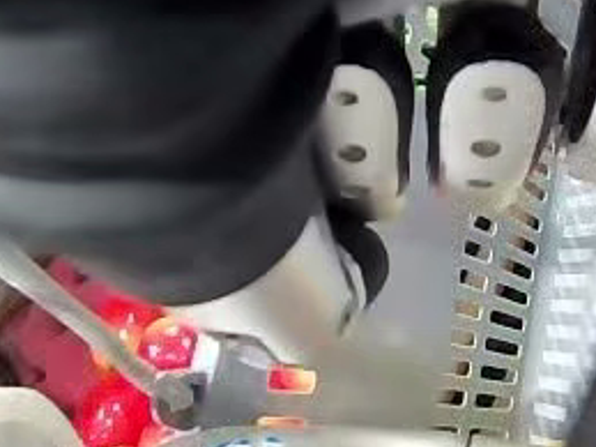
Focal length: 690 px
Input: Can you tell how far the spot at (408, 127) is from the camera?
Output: From where the picture was taken, the spot at (408, 127) is about 9.7 centimeters away.
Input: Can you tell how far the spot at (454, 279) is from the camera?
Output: From where the picture was taken, the spot at (454, 279) is about 29.4 centimeters away.
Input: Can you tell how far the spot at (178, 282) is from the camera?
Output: From where the picture was taken, the spot at (178, 282) is about 8.3 centimeters away.
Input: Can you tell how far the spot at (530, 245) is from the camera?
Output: From where the picture was taken, the spot at (530, 245) is about 32.0 centimeters away.
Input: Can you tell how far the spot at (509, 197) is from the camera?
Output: From where the picture was taken, the spot at (509, 197) is about 10.7 centimeters away.
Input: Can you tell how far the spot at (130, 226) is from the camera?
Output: From where the picture was taken, the spot at (130, 226) is about 7.3 centimeters away.
